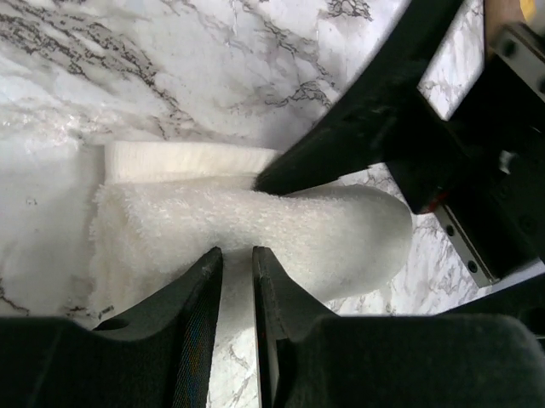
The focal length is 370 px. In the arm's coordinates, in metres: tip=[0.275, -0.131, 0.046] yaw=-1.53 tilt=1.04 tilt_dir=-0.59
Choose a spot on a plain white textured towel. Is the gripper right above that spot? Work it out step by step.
Plain white textured towel: at (181, 207)
Spot straight below the gripper: (235, 254)
Gap right in the image ≈ -0.020 m
Gap up in the image ≈ 0.021 m
Image right, in the arm's axes = (cos(yaw), sin(yaw)) = (cos(-1.53), sin(-1.53)) = (0.041, -0.999)
Image up, in the arm's axes = (-sin(yaw), cos(yaw)) = (0.999, 0.041)
Move = gap right × image right + gap up × image up = -0.020 × (0.041, -0.999) + 0.021 × (0.999, 0.041) = (0.020, 0.021) m
New position = tip + move = (0.275, -0.131) + (0.020, 0.021) = (0.295, -0.110) m
Distance to move = √(0.020² + 0.021²) = 0.029 m
Lined up (within 0.02 m)? 0.029 ≥ 0.02, so no
